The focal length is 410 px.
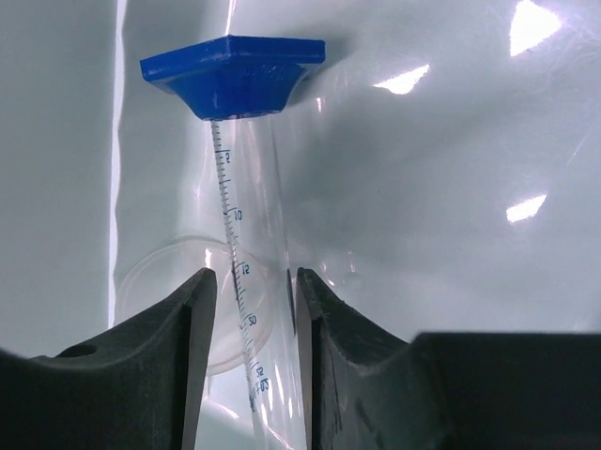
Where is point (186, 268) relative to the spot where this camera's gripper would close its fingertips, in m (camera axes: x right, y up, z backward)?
(-0.036, -0.001, -0.038)

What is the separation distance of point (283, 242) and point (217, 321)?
49mm

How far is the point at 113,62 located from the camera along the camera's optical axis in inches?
6.52

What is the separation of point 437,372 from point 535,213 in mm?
120

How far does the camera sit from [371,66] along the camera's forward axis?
13.4cm

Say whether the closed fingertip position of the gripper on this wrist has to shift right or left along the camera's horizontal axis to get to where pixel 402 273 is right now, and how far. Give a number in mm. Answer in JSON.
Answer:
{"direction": "right", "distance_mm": 57}

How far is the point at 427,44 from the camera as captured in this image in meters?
0.126

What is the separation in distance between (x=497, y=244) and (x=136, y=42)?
0.510ft

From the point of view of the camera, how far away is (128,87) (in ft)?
0.549

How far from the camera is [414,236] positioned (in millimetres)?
152

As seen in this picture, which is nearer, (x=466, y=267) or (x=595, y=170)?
(x=595, y=170)

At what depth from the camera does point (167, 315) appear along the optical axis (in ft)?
0.306

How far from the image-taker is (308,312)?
0.338 ft

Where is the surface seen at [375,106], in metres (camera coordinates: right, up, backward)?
(0.025, 0.040, -0.138)

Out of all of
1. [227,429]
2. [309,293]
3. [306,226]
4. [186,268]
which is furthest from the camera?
[227,429]

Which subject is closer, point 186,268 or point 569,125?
point 569,125

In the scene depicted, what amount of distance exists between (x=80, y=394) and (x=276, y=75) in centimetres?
9.5

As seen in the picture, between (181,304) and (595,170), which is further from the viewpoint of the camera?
(595,170)

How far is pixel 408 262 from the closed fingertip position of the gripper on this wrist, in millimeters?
59

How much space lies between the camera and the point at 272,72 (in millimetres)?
113

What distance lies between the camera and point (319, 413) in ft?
0.278

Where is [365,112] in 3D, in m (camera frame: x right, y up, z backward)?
(0.022, 0.038, -0.140)

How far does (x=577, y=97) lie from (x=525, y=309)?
7.3cm

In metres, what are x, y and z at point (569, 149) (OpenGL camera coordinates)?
(0.079, 0.022, -0.125)

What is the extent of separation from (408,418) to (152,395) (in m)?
0.050

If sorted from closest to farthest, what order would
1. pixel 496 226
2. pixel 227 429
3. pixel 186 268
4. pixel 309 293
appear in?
pixel 309 293 < pixel 496 226 < pixel 186 268 < pixel 227 429

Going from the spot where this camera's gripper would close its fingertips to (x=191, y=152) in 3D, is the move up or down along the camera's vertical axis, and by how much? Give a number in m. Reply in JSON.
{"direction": "up", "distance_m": 0.049}
